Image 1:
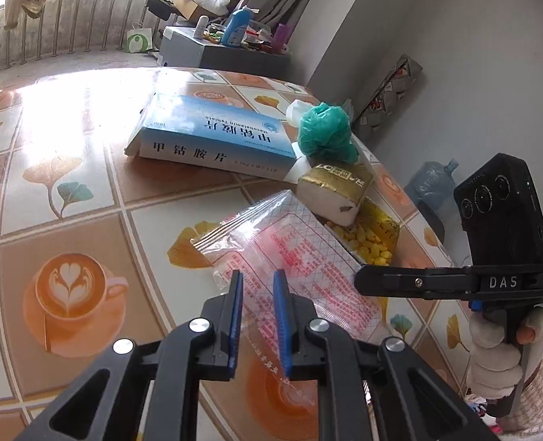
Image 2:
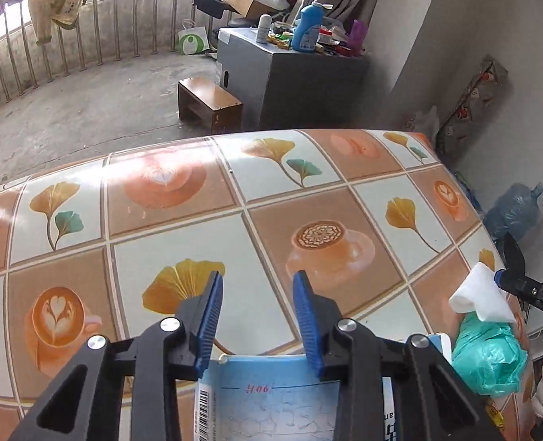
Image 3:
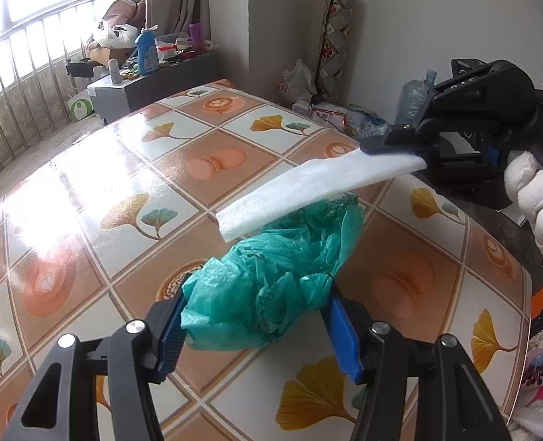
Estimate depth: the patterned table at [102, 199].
about 7.8 inches
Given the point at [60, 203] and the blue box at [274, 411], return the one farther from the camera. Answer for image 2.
the point at [60, 203]
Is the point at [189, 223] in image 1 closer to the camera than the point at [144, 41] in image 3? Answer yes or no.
yes
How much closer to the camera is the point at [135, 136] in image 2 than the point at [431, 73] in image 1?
10.3 inches
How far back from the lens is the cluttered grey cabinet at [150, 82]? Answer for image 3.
about 29.3 inches
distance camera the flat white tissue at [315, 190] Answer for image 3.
about 5.3 inches
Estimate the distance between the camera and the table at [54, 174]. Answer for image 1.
about 5.0 inches
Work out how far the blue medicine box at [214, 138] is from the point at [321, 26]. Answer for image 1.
about 51.6 inches
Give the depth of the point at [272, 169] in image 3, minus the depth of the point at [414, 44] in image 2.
-19.5 inches
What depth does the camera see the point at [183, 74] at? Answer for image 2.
about 49.1 inches
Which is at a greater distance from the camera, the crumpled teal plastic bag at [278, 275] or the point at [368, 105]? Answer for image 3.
the point at [368, 105]
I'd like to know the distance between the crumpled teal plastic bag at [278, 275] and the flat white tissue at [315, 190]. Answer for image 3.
about 2.2 inches
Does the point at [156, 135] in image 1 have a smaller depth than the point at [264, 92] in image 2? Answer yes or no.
yes
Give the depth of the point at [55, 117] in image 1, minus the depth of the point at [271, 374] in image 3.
1.6 inches
